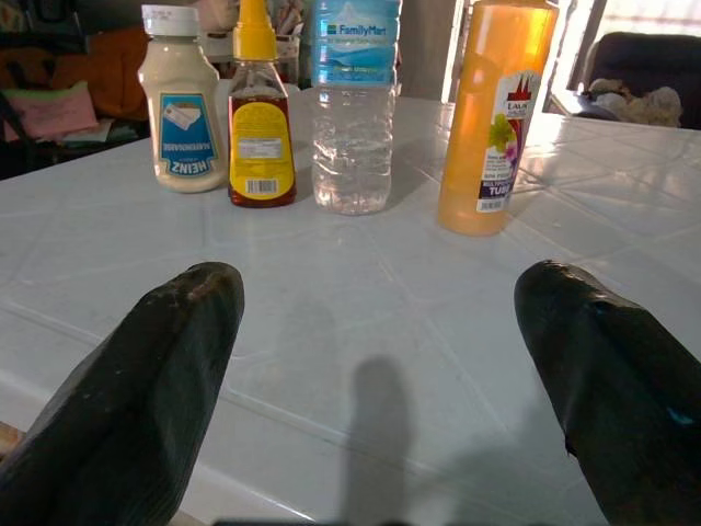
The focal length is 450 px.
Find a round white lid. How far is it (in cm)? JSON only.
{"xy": [164, 21], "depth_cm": 31.8}
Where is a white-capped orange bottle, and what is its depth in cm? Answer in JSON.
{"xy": [509, 37], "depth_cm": 26.8}
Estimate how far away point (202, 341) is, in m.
0.078
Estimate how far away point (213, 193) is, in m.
0.382
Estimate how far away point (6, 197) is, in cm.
36.0
